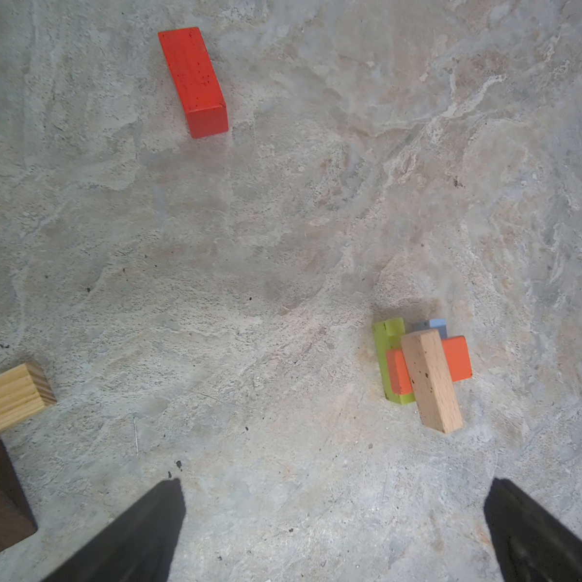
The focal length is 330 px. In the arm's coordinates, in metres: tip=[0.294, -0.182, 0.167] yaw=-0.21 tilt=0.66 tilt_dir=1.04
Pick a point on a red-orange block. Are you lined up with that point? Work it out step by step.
Red-orange block: pixel (457, 358)
Going straight down, the gripper lands at: (281, 415)
Gap right in the picture ≈ 0.123 m
Gap up in the picture ≈ 0.038 m
Picture right, in the arm's axes = (cos(yaw), sin(yaw)) = (cos(-0.21), sin(-0.21)) = (0.978, -0.208)
Picture up, in the arm's axes = (-sin(yaw), cos(yaw)) = (0.208, 0.978)
Move = gap right * picture right + gap up * picture up = 0.123 * (0.978, -0.208) + 0.038 * (0.208, 0.978) = (0.128, 0.012) m
New position = tip + move = (0.294, -0.182) + (0.128, 0.012) = (0.422, -0.170) m
Length of the move = sqrt(0.128^2 + 0.012^2) = 0.129 m
Lined up (within 0.02 m)? 0.129 >= 0.02, so no
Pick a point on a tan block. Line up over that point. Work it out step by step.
Tan block: pixel (432, 388)
Going straight down, the gripper lands at: (281, 415)
Gap right in the picture ≈ 0.084 m
Gap up in the picture ≈ 0.021 m
Picture right, in the arm's axes = (cos(yaw), sin(yaw)) = (cos(-0.21), sin(-0.21)) = (0.978, -0.208)
Picture up, in the arm's axes = (-sin(yaw), cos(yaw)) = (0.208, 0.978)
Move = gap right * picture right + gap up * picture up = 0.084 * (0.978, -0.208) + 0.021 * (0.208, 0.978) = (0.087, 0.003) m
New position = tip + move = (0.294, -0.182) + (0.087, 0.003) = (0.381, -0.179) m
Length of the move = sqrt(0.087^2 + 0.003^2) = 0.087 m
Lined up before the move (within 0.02 m)? 0.087 >= 0.02, so no
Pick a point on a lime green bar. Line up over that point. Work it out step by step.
Lime green bar: pixel (386, 353)
Going straight down, the gripper lands at: (281, 415)
Gap right in the picture ≈ 0.072 m
Gap up in the picture ≈ 0.042 m
Picture right, in the arm's axes = (cos(yaw), sin(yaw)) = (cos(-0.21), sin(-0.21)) = (0.978, -0.208)
Picture up, in the arm's axes = (-sin(yaw), cos(yaw)) = (0.208, 0.978)
Move = gap right * picture right + gap up * picture up = 0.072 * (0.978, -0.208) + 0.042 * (0.208, 0.978) = (0.079, 0.026) m
New position = tip + move = (0.294, -0.182) + (0.079, 0.026) = (0.373, -0.156) m
Length of the move = sqrt(0.079^2 + 0.026^2) = 0.083 m
Lined up before the move (within 0.02 m)? 0.083 >= 0.02, so no
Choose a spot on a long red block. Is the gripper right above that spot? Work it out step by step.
Long red block: pixel (192, 80)
Going straight down, the gripper lands at: (281, 415)
Gap right in the picture ≈ -0.070 m
Gap up in the picture ≈ 0.224 m
Picture right, in the arm's axes = (cos(yaw), sin(yaw)) = (cos(-0.21), sin(-0.21)) = (0.978, -0.208)
Picture up, in the arm's axes = (-sin(yaw), cos(yaw)) = (0.208, 0.978)
Move = gap right * picture right + gap up * picture up = -0.070 * (0.978, -0.208) + 0.224 * (0.208, 0.978) = (-0.022, 0.234) m
New position = tip + move = (0.294, -0.182) + (-0.022, 0.234) = (0.272, 0.052) m
Length of the move = sqrt((-0.022)^2 + 0.234^2) = 0.235 m
Lined up (within 0.02 m)? 0.235 >= 0.02, so no
